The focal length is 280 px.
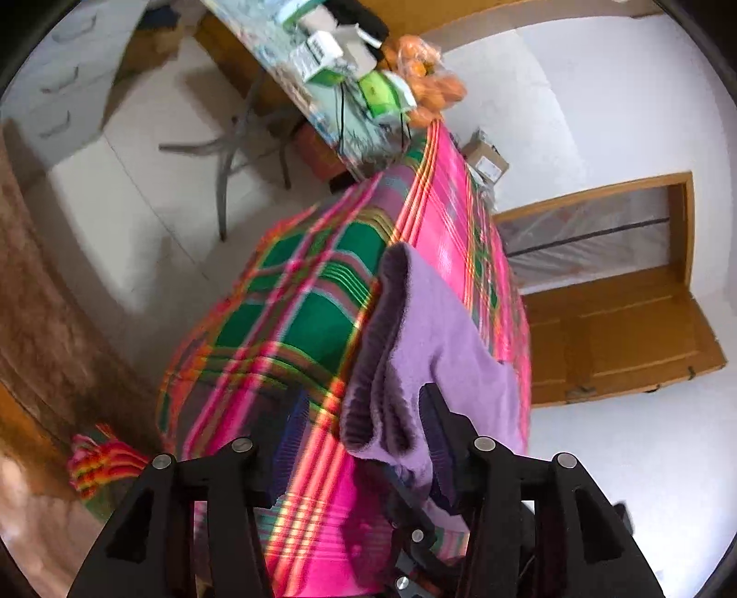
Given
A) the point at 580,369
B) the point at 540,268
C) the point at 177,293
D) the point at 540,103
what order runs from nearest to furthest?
1. the point at 177,293
2. the point at 540,103
3. the point at 580,369
4. the point at 540,268

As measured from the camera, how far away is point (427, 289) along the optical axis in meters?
0.188

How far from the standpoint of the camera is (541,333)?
163.7 cm

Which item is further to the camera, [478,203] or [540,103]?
[540,103]

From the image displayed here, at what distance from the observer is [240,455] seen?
0.227ft

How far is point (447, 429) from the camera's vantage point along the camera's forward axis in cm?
8.4

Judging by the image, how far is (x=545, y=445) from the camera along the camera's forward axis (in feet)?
4.190

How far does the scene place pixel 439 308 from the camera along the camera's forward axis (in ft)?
0.661

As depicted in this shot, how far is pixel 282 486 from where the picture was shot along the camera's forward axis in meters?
0.073

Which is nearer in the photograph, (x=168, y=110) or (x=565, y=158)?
(x=168, y=110)

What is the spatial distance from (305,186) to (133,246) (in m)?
0.760

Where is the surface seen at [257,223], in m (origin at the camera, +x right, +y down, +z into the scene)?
(-0.384, -0.325, 0.908)

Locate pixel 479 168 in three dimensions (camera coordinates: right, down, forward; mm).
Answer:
(546, -719, 1169)

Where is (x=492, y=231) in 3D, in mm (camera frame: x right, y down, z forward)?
(304, -207, 619)

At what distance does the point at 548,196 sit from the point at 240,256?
154.5 centimetres

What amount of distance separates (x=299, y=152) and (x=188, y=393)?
1.225 meters

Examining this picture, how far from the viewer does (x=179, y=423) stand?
0.428 ft

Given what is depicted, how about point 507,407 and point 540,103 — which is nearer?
point 507,407

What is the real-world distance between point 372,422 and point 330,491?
0.046 m

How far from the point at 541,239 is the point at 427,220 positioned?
6.134 ft

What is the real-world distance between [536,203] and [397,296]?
1.580 metres

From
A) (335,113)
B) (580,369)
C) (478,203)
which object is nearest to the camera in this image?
(335,113)

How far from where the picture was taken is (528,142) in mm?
1086
